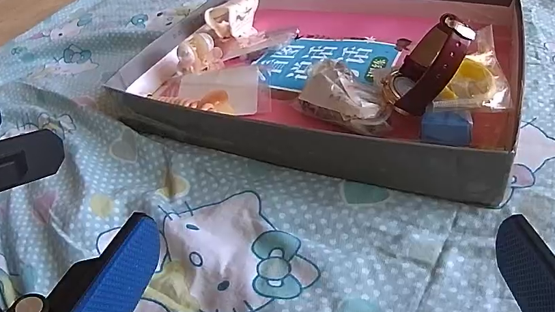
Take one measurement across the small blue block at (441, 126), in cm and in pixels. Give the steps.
Physical size ≈ 3.0 cm
Endpoints: (421, 125), (472, 129)
Size in pixels = √((472 − 421)² + (129 − 125)²) = 51 px
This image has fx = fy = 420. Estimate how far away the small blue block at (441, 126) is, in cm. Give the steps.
Distance = focal length × physical size / size in pixels = 420 × 3.0 / 51 = 24.7 cm
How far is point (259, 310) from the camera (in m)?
0.190
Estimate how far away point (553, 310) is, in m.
0.075
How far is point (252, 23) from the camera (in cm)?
44.3
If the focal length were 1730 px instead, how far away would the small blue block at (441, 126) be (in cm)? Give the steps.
Distance = focal length × physical size / size in pixels = 1730 × 3.0 / 51 = 101.8 cm
